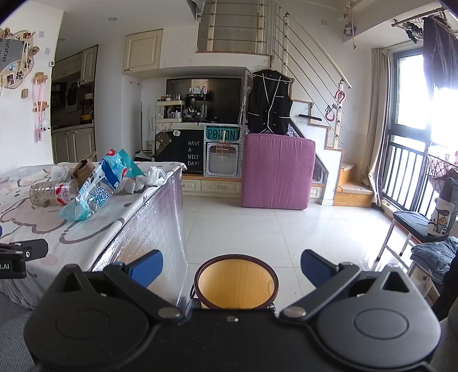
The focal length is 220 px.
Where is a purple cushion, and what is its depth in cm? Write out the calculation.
Position in the image: (279, 164)
Edges: (276, 208), (280, 135)
Apparent size = √((280 − 276)² + (208 − 135)²) = 73 px
Real size ≈ 75.7 cm
Distance = focal length × real size ÷ apparent size = 220 × 75.7 ÷ 73 = 228.1 cm
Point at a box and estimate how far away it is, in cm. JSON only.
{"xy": [85, 167], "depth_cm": 48.2}
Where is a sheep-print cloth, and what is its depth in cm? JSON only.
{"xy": [78, 242], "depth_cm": 30.6}
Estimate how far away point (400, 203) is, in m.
2.08
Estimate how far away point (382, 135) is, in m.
2.27
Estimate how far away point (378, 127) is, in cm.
230.0
